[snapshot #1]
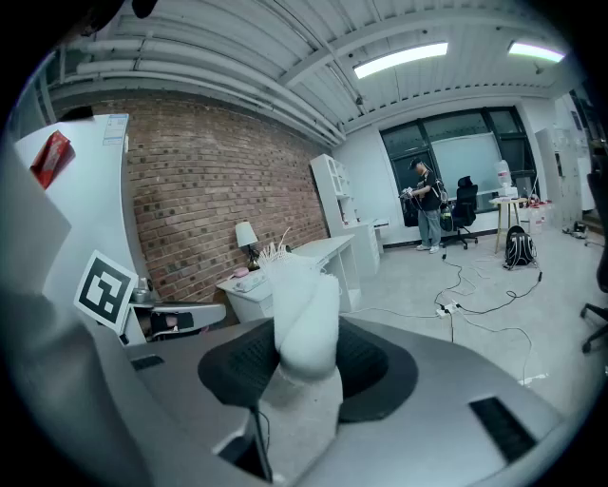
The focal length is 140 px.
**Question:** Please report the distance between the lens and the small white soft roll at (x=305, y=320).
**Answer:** 0.08m.

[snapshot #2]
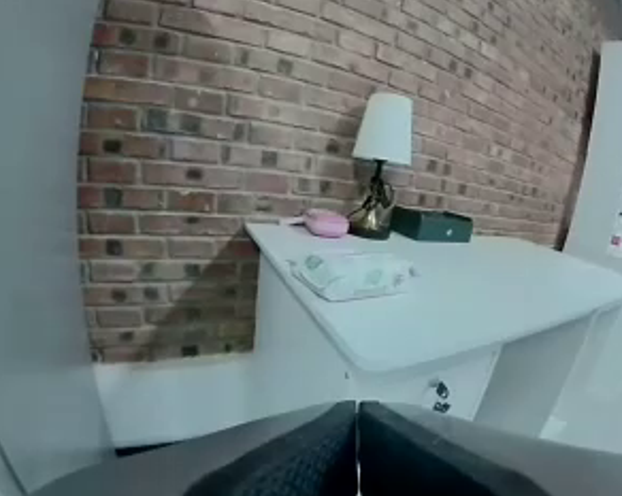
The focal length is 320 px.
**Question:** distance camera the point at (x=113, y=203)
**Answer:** 0.74m.

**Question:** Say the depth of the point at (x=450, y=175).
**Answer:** 1.15m.

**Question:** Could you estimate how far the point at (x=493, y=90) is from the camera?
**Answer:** 1.12m.

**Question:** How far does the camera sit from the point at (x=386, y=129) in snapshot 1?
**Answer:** 2.60m.

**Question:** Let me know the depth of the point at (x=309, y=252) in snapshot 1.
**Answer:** 1.34m.

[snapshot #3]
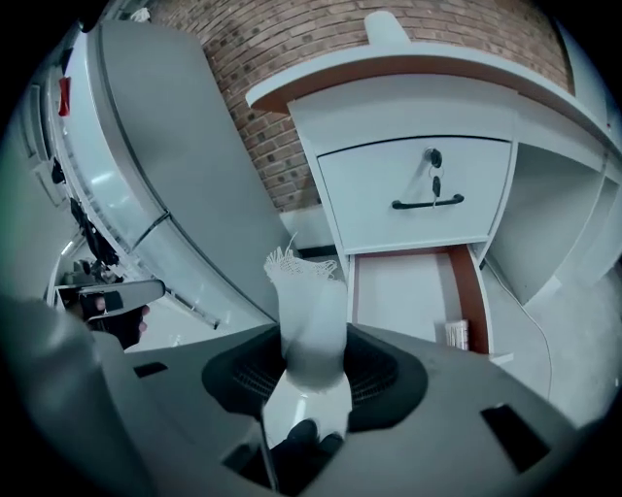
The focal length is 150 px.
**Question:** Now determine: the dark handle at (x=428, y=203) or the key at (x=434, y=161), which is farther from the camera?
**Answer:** The dark handle.

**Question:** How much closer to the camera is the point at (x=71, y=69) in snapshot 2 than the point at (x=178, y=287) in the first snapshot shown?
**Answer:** 0.30m.

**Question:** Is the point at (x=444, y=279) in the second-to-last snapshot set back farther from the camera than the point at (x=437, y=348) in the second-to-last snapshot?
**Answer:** Yes.

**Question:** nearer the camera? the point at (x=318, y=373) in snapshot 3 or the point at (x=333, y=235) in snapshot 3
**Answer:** The point at (x=318, y=373) in snapshot 3.

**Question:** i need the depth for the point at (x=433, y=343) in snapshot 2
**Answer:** 0.37m.

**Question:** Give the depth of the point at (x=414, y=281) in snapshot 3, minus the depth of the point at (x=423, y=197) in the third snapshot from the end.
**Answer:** -1.62m.

